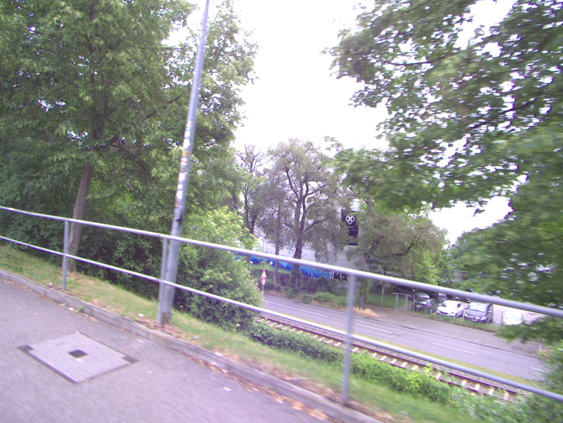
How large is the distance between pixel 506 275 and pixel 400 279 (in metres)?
47.0

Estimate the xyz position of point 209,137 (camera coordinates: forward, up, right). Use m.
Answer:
(6.54, 1.34, -1.35)

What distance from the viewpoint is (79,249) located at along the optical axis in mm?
7675

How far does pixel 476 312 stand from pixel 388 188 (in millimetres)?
33587

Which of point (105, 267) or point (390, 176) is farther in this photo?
point (105, 267)

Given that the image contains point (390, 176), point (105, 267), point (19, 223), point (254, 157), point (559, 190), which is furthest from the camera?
point (254, 157)

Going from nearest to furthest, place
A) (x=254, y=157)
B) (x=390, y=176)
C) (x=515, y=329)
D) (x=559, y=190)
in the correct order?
(x=559, y=190) → (x=390, y=176) → (x=515, y=329) → (x=254, y=157)

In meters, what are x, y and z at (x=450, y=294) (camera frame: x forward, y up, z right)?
(44.59, -10.23, 21.59)

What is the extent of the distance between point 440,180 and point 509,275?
5.51 ft

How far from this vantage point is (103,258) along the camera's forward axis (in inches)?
346

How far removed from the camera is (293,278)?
3956 centimetres

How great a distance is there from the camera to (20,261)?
6658 millimetres

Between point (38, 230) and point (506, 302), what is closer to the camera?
point (506, 302)

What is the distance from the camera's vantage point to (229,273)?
11.5 metres

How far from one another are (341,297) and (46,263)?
3192 centimetres

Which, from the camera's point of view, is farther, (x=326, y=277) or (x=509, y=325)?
(x=326, y=277)

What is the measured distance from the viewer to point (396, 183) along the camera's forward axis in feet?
15.1

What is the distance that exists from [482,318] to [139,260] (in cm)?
3269

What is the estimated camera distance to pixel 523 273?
131 inches

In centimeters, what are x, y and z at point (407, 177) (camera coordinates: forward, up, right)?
(487, 45, 175)

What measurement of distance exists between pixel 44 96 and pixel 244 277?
23.8 ft

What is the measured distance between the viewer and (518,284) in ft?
10.7

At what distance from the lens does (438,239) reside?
104ft
